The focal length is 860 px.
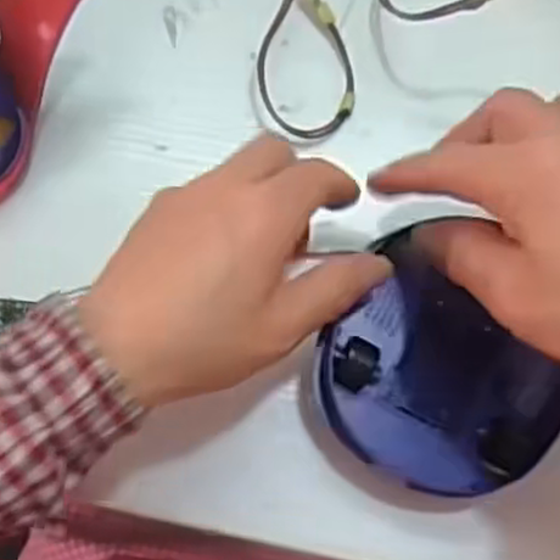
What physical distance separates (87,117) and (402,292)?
16.4cm

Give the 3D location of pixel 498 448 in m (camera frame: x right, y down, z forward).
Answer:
(0.089, 0.070, 0.361)

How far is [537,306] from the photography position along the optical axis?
28.5 centimetres

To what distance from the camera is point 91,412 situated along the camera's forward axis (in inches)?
10.83

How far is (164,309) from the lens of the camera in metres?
0.287

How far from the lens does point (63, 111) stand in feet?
1.328

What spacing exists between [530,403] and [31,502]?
20.9 centimetres

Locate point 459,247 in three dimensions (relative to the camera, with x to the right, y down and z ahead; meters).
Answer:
(0.063, -0.010, 0.323)

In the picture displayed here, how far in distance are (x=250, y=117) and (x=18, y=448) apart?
21.0cm

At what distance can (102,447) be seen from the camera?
0.926 feet

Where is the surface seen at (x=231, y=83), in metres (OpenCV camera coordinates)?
(-0.024, -0.088, 0.419)

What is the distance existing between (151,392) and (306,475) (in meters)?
0.126

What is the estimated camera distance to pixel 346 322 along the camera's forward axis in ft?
1.189

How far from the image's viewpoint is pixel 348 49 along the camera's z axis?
42.5 cm

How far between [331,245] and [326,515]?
0.404 ft

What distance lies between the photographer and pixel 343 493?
385 millimetres

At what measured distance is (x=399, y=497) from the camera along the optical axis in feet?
1.176
